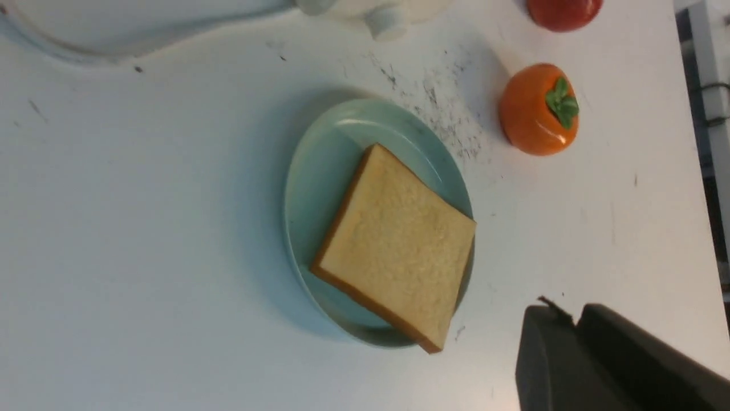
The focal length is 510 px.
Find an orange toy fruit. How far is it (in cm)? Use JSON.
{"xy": [538, 103], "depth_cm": 47.4}
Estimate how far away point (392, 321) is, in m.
0.362
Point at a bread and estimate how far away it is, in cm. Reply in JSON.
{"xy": [391, 257], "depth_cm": 36.7}
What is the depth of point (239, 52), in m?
0.347
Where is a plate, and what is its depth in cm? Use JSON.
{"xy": [361, 123], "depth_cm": 39.7}
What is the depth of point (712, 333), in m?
0.785
